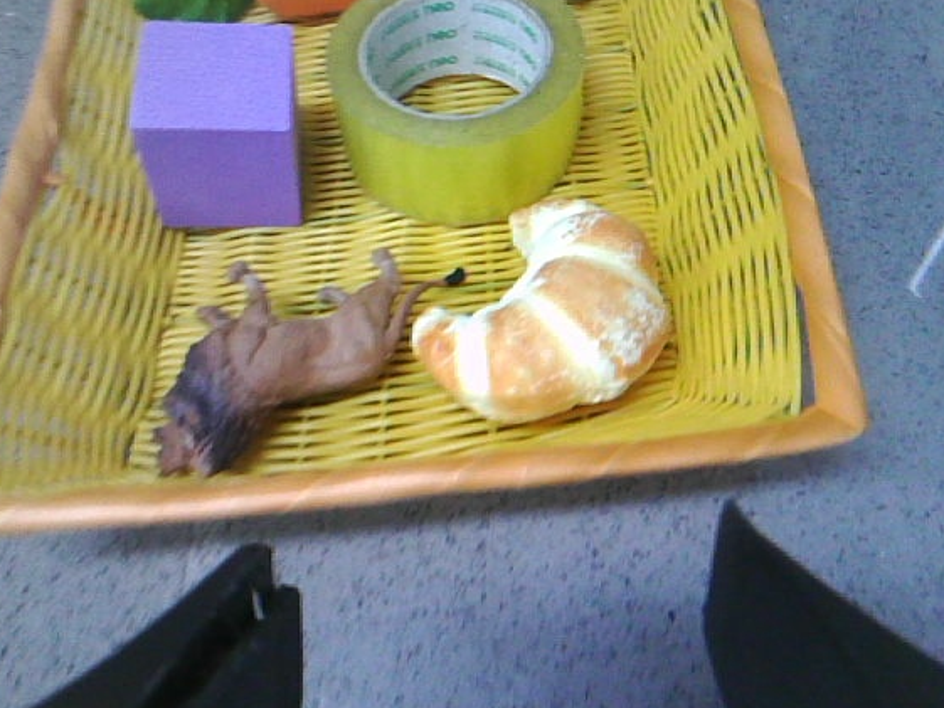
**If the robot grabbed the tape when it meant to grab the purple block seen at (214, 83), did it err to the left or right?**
right

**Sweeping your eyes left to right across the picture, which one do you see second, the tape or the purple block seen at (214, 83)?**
the tape

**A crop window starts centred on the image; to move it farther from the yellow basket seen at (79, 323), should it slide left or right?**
right

